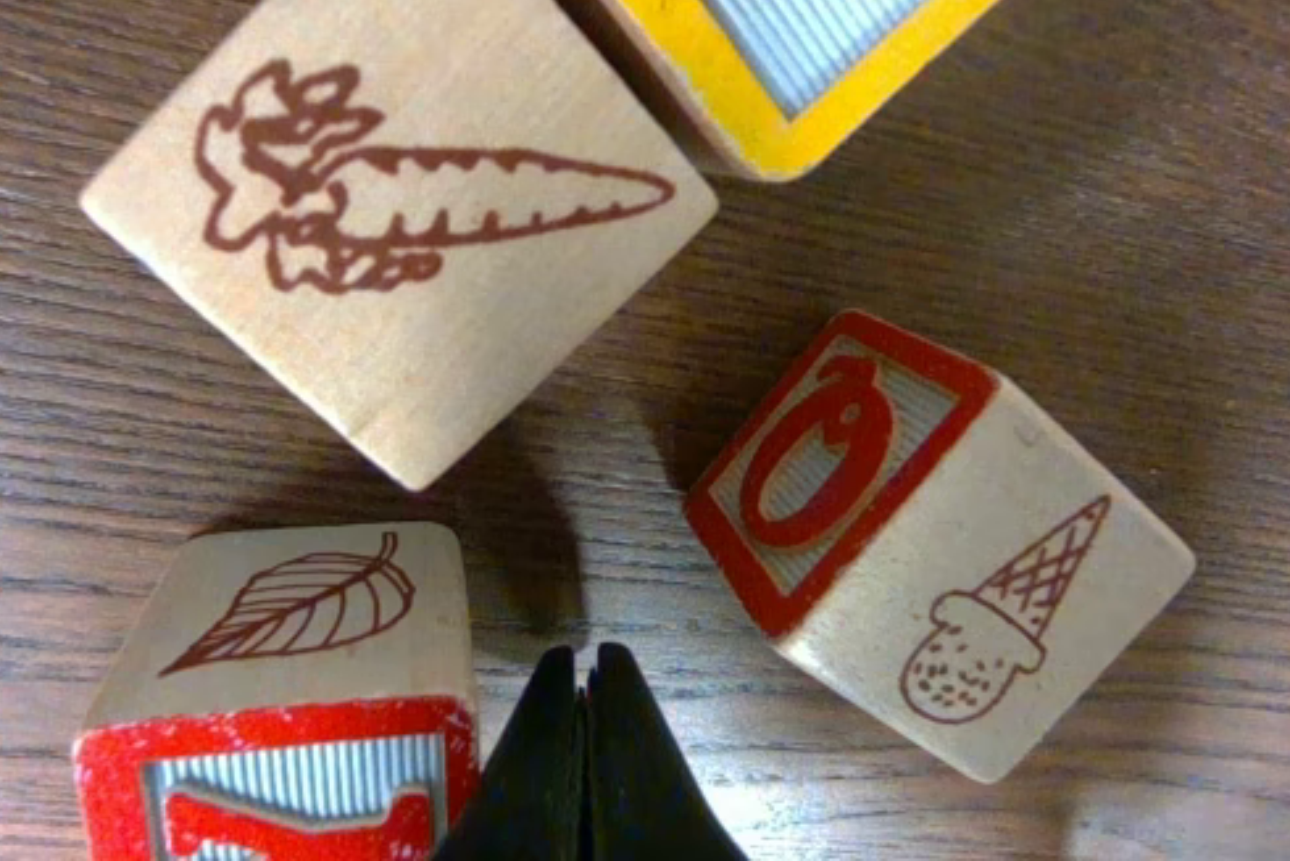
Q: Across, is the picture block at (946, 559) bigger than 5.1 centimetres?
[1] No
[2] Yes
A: 1
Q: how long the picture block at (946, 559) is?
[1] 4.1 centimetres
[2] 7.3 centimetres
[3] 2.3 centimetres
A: 1
